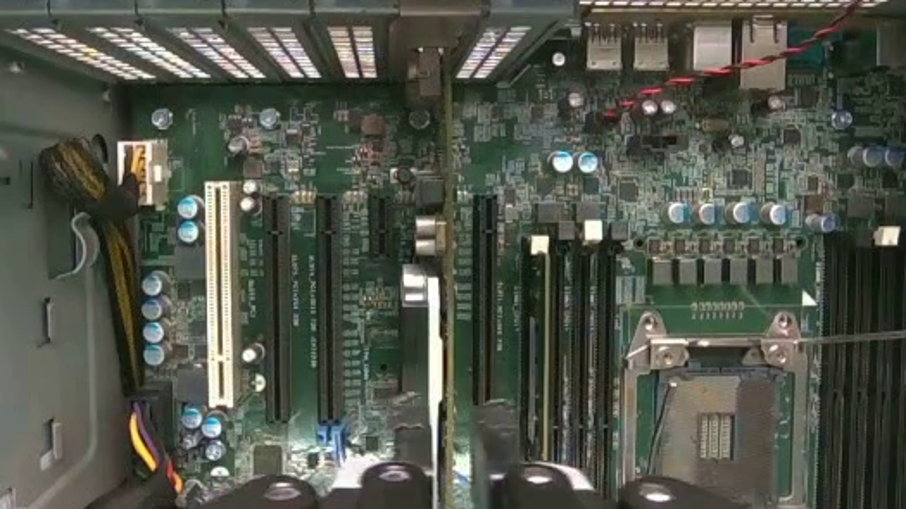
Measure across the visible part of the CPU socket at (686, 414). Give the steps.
Real span ≈ 7.8 cm
Edge pixels: (621, 413), (807, 418)
Apparent span = sqrt((807 - 621)^2 + (418 - 413)^2) = 186 px
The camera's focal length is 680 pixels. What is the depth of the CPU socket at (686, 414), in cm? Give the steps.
Depth = focal length * real span / apparent span = 680 * 7.8 / 186 = 28.5 cm
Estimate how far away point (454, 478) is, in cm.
27.2
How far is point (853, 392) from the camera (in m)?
0.277
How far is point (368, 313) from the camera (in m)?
0.270
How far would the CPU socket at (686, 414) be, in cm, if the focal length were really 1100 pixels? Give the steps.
Depth = focal length * real span / apparent span = 1100 * 7.8 / 186 = 46.1 cm
